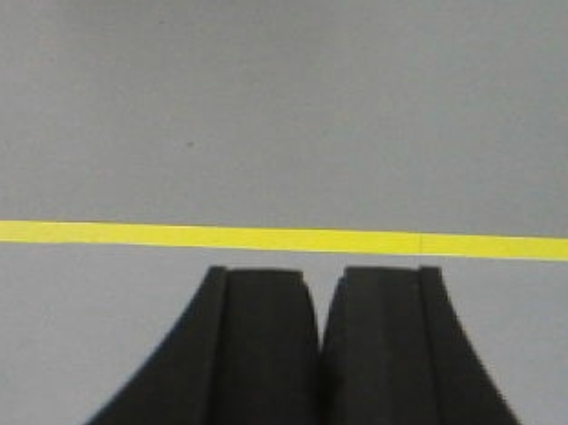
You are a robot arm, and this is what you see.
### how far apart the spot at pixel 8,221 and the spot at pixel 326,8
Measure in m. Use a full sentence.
The actual distance between the spot at pixel 8,221 and the spot at pixel 326,8 is close to 0.93 m.

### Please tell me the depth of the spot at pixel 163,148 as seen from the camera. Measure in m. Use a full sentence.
The range from the camera to the spot at pixel 163,148 is 1.71 m.

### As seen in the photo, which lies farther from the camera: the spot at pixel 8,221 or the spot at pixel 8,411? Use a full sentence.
In terms of distance to the camera, between the spot at pixel 8,221 and the spot at pixel 8,411 the larger belongs to the spot at pixel 8,221.

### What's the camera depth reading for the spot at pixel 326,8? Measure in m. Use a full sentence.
The picture puts the spot at pixel 326,8 at a depth of 2.12 m.

